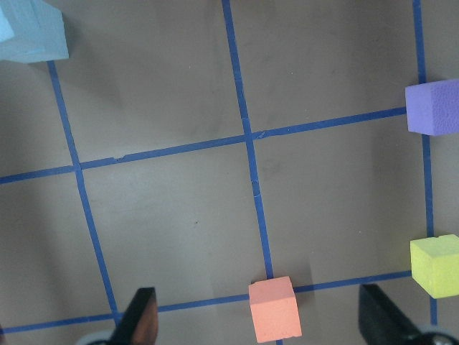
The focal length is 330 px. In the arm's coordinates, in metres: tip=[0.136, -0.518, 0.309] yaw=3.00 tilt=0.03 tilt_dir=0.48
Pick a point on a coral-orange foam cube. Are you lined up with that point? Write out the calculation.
Coral-orange foam cube: pixel (273, 301)
Spot straight below the gripper: (246, 184)
Offset right in the picture ≈ 0.032 m
Offset up in the picture ≈ -0.146 m
Picture right, in the arm's axes = (cos(yaw), sin(yaw)) = (cos(3.00), sin(3.00)) = (-0.990, 0.141)
Picture up, in the arm's axes = (-sin(yaw), cos(yaw)) = (-0.141, -0.990)
Move = offset right × picture right + offset up × picture up = 0.032 × (-0.990, 0.141) + (-0.146) × (-0.141, -0.990) = (-0.011, 0.149) m
Goal = tip + move = (0.136, -0.518) + (-0.011, 0.149) = (0.125, -0.369) m
Distance to move = √((-0.011)² + 0.149²) = 0.149 m
Lined up (within 0.02 m)? 0.149 ≥ 0.02, so no
